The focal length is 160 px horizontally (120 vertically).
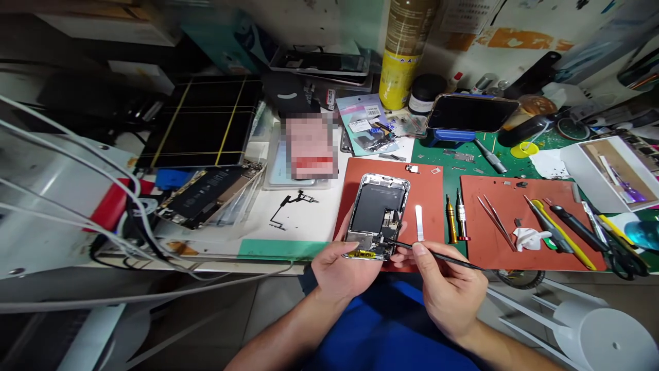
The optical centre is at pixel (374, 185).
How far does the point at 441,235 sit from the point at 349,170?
229 mm

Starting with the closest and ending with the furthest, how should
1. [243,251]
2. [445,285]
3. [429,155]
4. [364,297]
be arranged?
[445,285], [243,251], [429,155], [364,297]

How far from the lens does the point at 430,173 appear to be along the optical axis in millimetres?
324

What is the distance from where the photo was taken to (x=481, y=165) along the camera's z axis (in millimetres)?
348

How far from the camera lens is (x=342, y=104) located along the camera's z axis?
0.34m

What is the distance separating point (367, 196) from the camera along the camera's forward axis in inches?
9.36

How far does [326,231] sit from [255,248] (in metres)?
0.12

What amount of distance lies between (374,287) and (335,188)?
0.35 m

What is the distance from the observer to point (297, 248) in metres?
0.27

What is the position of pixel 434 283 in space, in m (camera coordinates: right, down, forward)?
(0.064, 0.139, 0.176)

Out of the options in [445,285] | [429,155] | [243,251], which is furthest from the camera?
[429,155]

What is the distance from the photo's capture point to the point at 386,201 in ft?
0.80

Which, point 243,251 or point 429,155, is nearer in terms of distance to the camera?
point 243,251

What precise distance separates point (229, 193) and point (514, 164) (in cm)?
54.9

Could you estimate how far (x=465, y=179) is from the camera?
1.079 feet

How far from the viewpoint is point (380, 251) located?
0.24m

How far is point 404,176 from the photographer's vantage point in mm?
315

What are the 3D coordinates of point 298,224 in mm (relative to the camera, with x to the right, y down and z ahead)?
(-132, 87, 281)

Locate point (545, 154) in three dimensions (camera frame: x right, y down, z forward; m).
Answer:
(0.375, -0.092, 0.361)

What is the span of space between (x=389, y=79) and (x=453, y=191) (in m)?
0.30

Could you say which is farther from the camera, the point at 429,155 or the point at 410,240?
the point at 429,155

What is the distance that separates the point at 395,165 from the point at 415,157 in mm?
53
